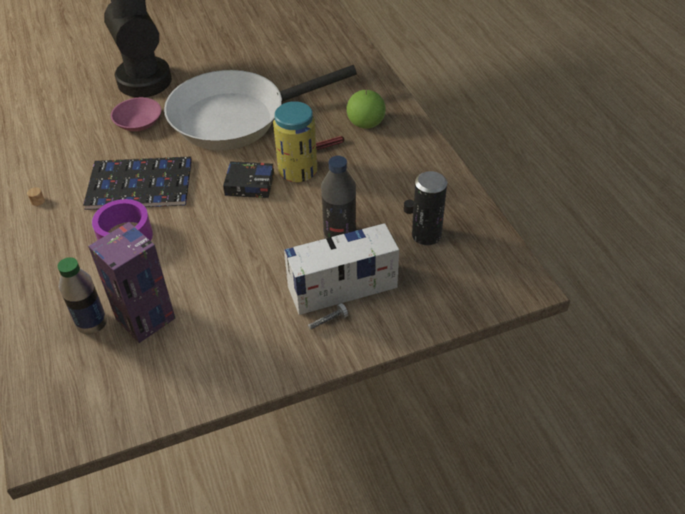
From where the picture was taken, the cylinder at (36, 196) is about 1.44 m away.
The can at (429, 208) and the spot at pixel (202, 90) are 0.64 m apart.
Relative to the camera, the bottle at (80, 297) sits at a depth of 1.18 m.
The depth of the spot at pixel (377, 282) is 1.27 m.
